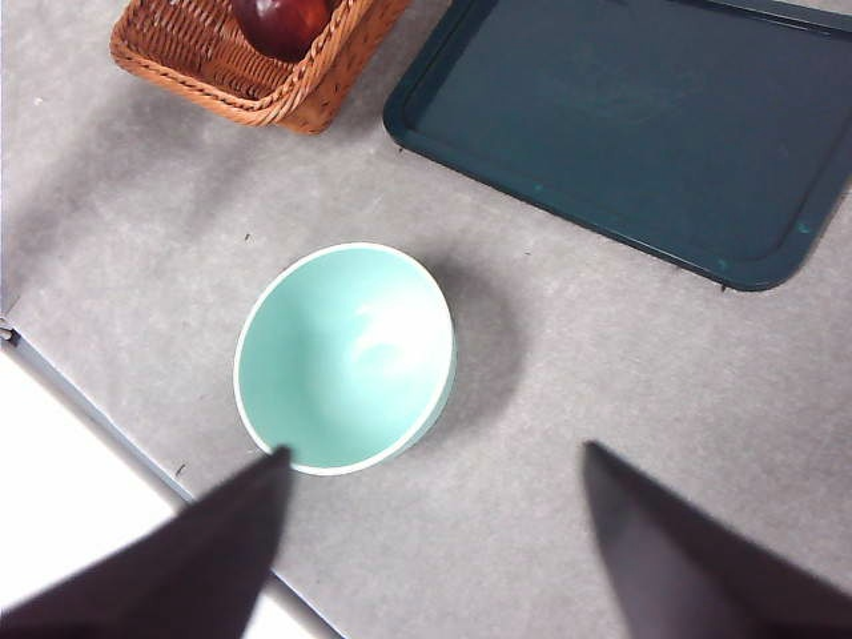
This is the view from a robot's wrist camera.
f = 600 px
> To find the dark tray near (x=682, y=127) in a copy of this photo flipped top-to-bottom, should you look on the right or left?
Right.
> Turning the camera which way, right or left, would succeed in moving the dark tray near (x=682, y=127) toward the centre of the frame?
Right.
